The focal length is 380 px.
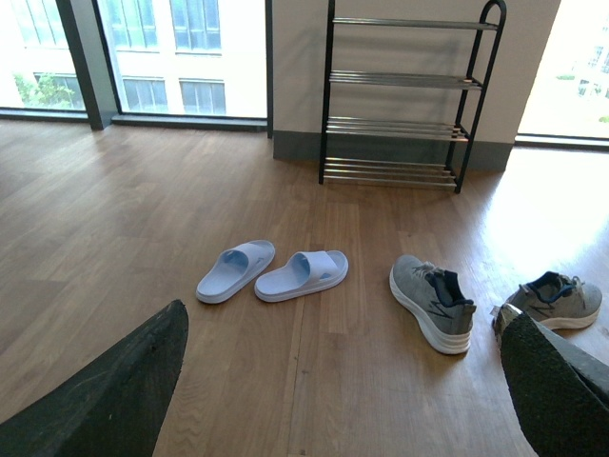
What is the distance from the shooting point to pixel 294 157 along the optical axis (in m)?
1.57

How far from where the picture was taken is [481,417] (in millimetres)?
611

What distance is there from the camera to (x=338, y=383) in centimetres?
66.1

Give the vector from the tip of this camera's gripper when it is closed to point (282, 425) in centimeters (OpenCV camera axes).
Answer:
(-4.4, 28.0, 49.5)

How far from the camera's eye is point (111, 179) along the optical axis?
52.99 inches

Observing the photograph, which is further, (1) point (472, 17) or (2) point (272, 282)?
(1) point (472, 17)

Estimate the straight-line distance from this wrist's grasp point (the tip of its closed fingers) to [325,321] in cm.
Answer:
69.6

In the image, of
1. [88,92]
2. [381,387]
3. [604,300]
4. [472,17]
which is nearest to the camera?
[381,387]

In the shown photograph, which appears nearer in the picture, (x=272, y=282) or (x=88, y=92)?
(x=272, y=282)

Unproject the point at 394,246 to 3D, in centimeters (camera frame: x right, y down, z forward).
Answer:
(23.8, 3.2, 100.6)

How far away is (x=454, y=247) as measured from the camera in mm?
1018

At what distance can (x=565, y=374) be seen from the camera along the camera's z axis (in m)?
0.07

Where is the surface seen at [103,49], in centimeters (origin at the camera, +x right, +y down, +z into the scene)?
(-99.7, -91.1, 186.3)

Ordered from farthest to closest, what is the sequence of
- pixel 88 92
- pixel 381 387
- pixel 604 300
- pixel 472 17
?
pixel 88 92, pixel 472 17, pixel 604 300, pixel 381 387

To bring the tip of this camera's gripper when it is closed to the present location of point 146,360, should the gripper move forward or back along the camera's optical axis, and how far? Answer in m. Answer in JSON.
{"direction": "back", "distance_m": 0.024}

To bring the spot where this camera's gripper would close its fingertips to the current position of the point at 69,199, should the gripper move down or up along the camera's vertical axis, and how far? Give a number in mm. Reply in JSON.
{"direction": "up", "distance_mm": 132}

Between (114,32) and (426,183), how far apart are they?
172.6cm

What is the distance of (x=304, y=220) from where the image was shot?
1122mm

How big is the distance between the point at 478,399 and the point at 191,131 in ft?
5.47

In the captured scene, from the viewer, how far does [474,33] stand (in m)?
1.28

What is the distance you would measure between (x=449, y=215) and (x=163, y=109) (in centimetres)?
167.0

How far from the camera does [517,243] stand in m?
1.04

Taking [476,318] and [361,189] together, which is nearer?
[476,318]

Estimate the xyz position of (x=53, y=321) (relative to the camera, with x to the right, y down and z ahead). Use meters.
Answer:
(-0.507, 0.176, 0.761)

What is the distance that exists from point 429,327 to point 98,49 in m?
1.98

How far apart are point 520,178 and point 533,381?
157.6 centimetres

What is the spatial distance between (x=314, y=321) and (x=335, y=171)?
79.7cm
